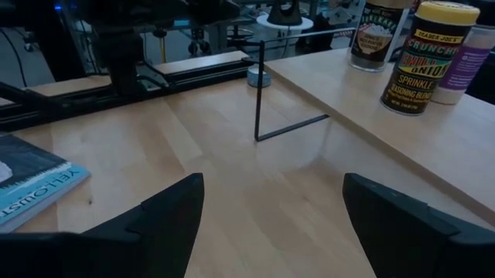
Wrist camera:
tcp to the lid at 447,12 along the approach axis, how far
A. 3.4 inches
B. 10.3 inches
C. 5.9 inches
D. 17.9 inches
C
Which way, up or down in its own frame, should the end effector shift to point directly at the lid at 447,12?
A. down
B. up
B
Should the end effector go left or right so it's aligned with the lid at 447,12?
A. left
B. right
B
